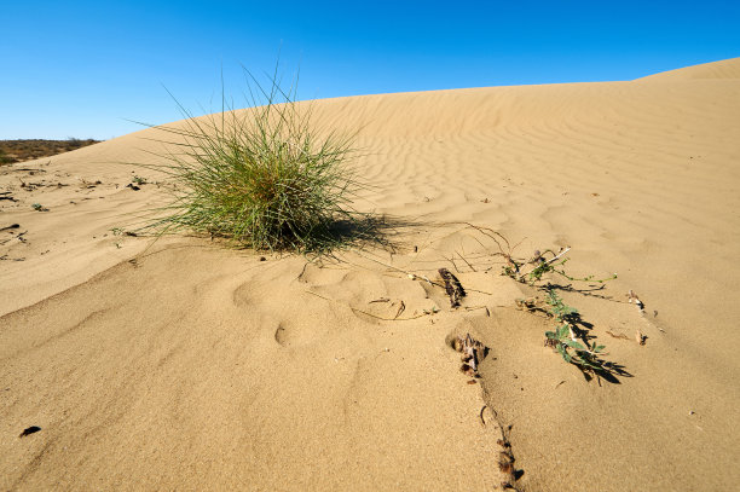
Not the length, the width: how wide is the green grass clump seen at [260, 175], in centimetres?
73.0 centimetres.

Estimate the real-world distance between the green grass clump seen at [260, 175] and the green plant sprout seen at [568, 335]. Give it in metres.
1.029 metres.

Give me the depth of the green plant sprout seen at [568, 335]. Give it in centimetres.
89.9 centimetres.

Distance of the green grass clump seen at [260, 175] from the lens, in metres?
1.354 metres.

